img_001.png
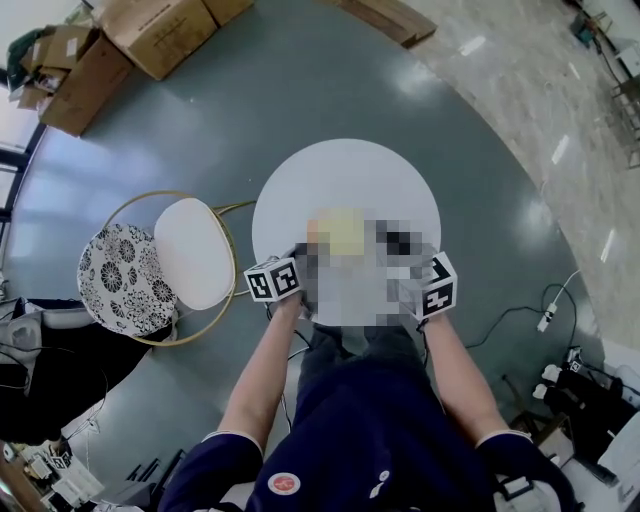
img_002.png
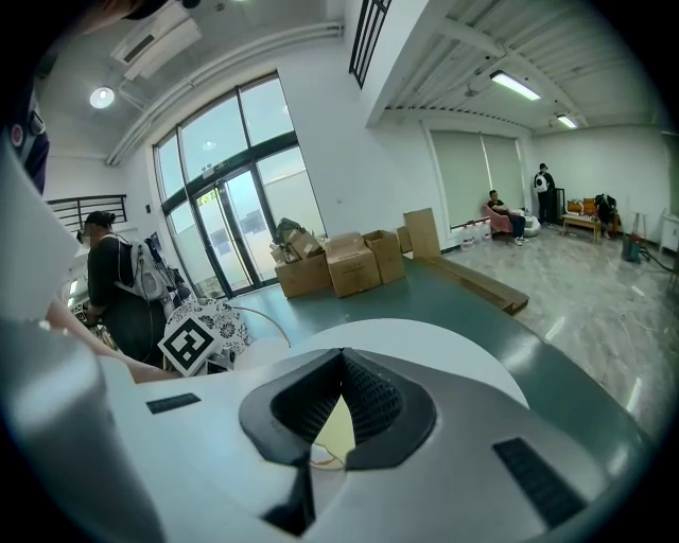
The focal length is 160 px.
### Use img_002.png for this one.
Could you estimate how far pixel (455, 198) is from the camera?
2.71 m

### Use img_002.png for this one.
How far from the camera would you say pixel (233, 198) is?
2.65 m

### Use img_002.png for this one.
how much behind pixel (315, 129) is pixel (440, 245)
0.69 m

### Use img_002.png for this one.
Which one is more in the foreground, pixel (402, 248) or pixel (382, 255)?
pixel (382, 255)

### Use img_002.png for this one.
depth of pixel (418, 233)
2.72 m

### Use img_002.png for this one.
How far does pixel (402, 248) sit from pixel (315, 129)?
2.60 m

